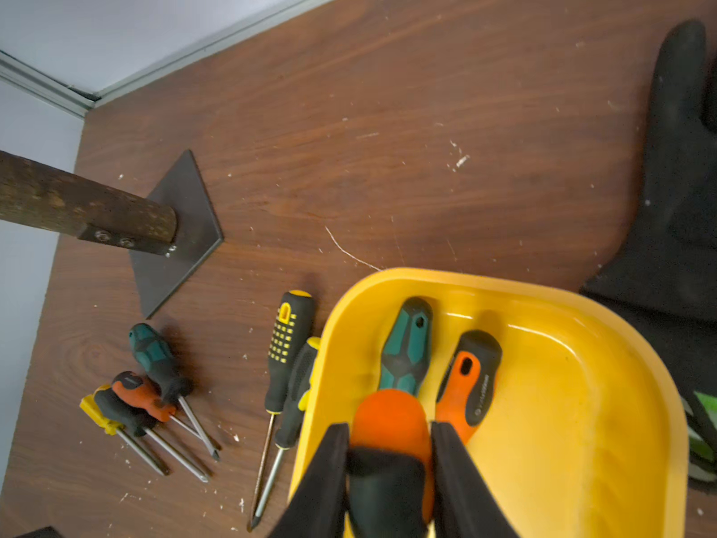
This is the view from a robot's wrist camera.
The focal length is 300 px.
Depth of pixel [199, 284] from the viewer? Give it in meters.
0.355 meters

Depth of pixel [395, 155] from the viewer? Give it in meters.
0.263 meters

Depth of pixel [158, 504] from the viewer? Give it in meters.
0.321 meters

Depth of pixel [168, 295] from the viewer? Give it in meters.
0.372 meters

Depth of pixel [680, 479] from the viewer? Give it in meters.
0.102 meters

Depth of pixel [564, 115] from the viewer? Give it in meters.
0.202 meters

